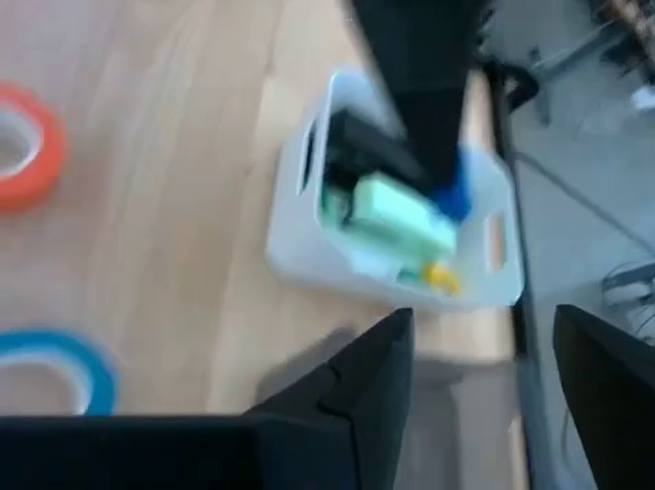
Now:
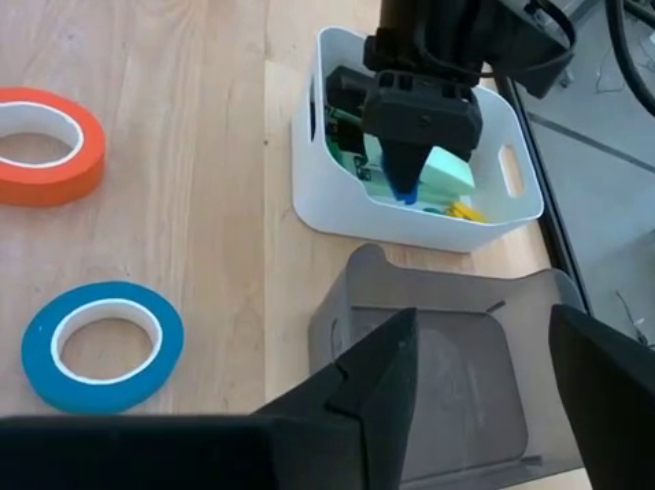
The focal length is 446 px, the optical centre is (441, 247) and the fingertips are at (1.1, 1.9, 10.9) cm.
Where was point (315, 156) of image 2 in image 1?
[303, 211]
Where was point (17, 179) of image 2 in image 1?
out of view
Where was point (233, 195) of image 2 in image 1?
[202, 226]
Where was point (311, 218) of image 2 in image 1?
[283, 265]
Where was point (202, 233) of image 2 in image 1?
[159, 266]
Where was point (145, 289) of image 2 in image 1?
[79, 337]
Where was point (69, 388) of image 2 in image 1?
out of view
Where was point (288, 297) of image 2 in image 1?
[241, 353]
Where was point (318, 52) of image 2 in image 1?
[328, 98]
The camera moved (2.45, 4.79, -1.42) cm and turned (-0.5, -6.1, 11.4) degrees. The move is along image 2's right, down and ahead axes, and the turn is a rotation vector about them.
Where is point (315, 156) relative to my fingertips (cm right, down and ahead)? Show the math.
In image 1: (303, 211)
Lens distortion: small
With the camera's turn undone = (303, 211) rotated by (0.5, 6.1, -11.4) degrees = (349, 231)
Shift in y = 231 − 156 = 75 px
Pixels from centre = 231 − 247 = -16 px
Depth = (focal length × move down − pixels from centre × move ahead) ÷ shift = (446 × 4.79 − (-16) × (-1.42)) ÷ 75 = (2136.34 − 22.72) ÷ 75 = 2113.62 ÷ 75 = 28.2 cm
Right of the camera = (x − centre x) × depth ÷ focal length = (315 − 441) × 28.2 ÷ 446 = -8.0 cm
Down from the camera = (y − centre y) × depth ÷ focal length = (156 − 247) × 28.2 ÷ 446 = -5.8 cm
Offset = (right, down, depth) − fingertips = (-8.0, -5.8, 28.2) − (1.1, 1.9, 10.9) = (-9.1, -7.7, 17.3) cm
If I closed now, would that point be between the fingertips? no
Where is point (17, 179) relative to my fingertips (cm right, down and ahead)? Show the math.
In image 1: out of view, so can't triangulate
Depth ≈ 22.1 cm
Right of the camera ≈ -21.3 cm
Down from the camera ≈ -3.4 cm
Offset = (right, down, depth) − fingertips = (-21.3, -3.4, 22.1) − (1.1, 1.9, 10.9) = (-22.4, -5.3, 11.2) cm
If I closed now, would that point be between the fingertips? no
